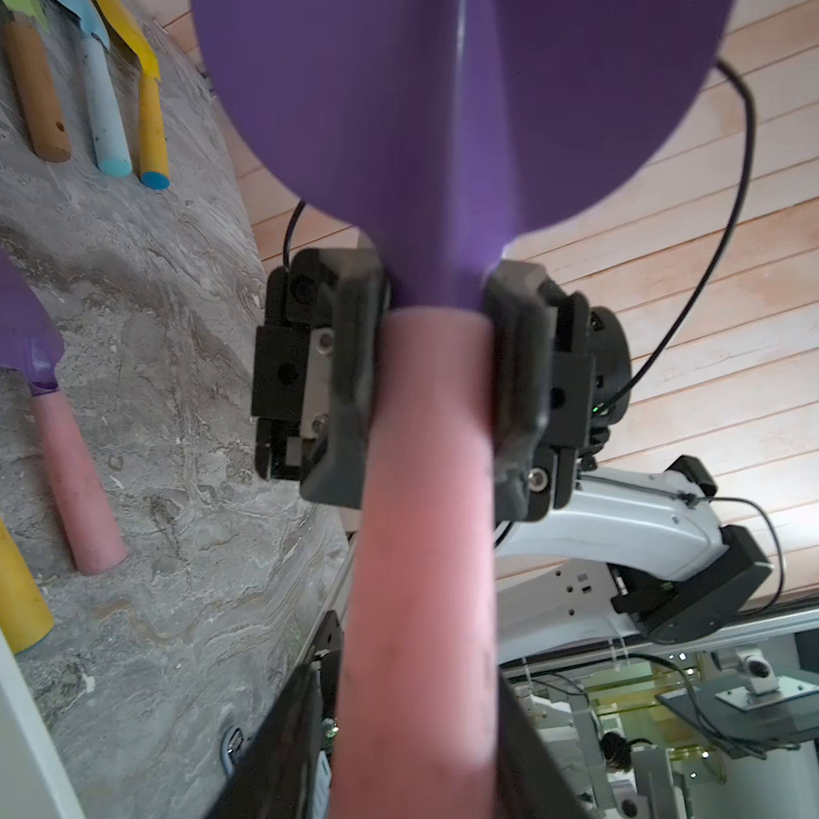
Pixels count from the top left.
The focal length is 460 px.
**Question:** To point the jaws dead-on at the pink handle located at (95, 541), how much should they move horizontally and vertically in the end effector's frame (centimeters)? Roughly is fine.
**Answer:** left by 17, down by 9

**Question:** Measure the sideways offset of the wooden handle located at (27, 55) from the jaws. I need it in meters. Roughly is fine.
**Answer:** left by 0.24

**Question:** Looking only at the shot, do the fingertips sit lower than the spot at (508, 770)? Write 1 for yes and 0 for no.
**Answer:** 0

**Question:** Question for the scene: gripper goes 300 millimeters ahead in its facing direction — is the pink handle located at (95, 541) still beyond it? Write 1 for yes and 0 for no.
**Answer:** 0

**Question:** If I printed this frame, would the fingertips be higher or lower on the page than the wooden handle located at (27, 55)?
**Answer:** lower

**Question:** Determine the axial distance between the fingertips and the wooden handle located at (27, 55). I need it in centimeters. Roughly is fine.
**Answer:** 31

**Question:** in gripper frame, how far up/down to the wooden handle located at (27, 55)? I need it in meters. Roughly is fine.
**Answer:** up by 0.15

